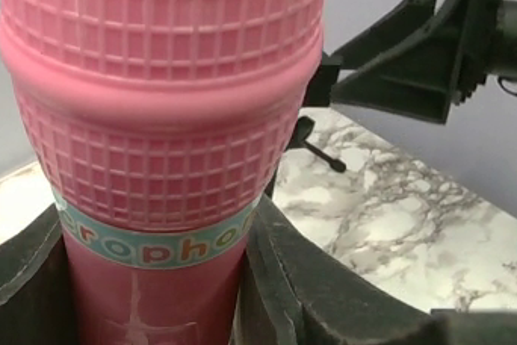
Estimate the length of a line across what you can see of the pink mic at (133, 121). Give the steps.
Real size ≈ 4.0 cm
Endpoints: (23, 121), (297, 121)
Size in the image = 297 − 23 = 274 px
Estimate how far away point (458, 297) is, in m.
0.671
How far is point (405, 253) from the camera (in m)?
0.715
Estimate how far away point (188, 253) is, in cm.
9.5
